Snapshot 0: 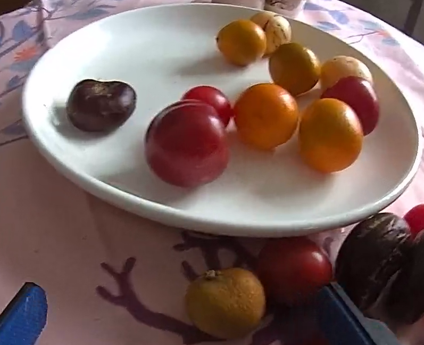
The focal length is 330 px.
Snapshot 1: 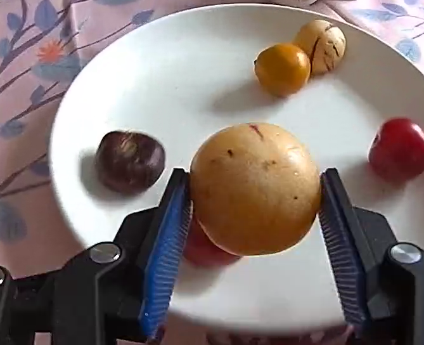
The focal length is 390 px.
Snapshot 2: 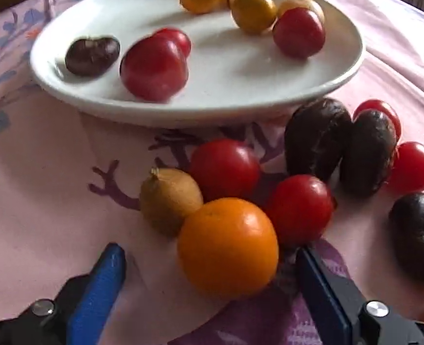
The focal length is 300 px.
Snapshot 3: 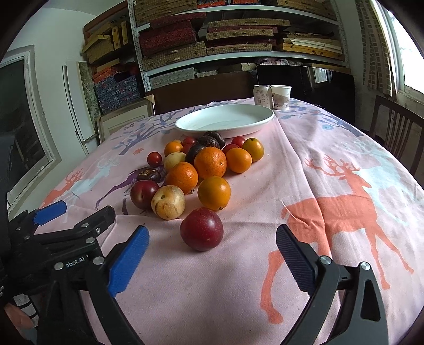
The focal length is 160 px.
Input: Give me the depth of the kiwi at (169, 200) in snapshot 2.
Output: 11.4 centimetres
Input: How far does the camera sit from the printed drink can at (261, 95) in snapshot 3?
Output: 48.1 centimetres
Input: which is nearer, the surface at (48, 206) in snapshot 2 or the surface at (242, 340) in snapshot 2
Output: the surface at (242, 340) in snapshot 2
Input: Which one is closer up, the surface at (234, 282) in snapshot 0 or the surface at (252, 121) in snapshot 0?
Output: the surface at (234, 282) in snapshot 0
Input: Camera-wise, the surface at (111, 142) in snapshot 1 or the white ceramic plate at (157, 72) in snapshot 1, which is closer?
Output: the surface at (111, 142) in snapshot 1
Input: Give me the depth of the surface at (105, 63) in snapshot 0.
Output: 23.6 centimetres
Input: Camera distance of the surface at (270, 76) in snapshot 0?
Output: 23.1 centimetres
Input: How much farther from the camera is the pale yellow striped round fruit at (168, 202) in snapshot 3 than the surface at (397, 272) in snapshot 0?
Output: 5.6 centimetres
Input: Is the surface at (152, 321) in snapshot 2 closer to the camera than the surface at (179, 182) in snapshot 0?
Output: yes
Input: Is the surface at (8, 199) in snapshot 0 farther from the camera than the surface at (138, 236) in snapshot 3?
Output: yes
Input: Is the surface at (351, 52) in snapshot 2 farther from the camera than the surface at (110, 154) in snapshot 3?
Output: no
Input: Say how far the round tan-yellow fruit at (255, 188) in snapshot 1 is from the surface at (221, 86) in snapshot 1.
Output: 19.1 centimetres
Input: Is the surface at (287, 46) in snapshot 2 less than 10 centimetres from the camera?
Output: no
